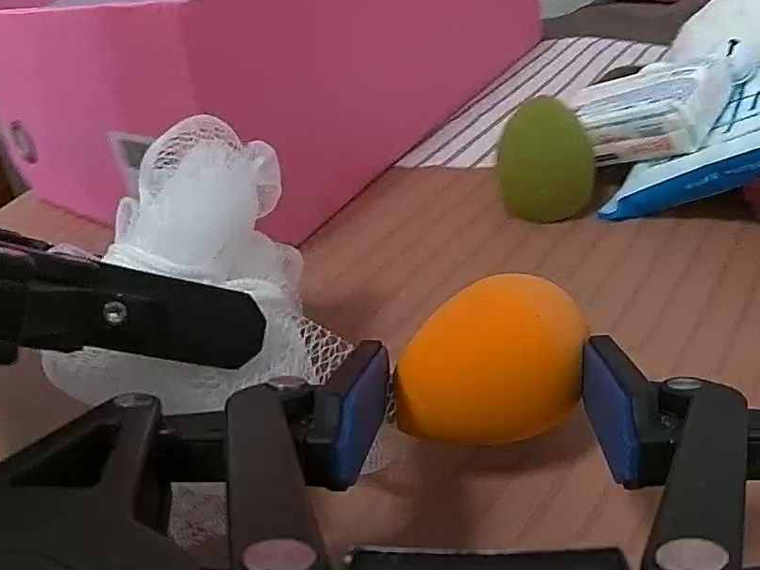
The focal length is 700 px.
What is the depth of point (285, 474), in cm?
7.4
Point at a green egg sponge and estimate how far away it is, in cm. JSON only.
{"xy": [544, 164], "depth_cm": 26.5}
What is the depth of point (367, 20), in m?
0.288
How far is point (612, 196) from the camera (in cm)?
28.7
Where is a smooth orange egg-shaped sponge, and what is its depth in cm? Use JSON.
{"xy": [492, 371], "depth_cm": 14.1}
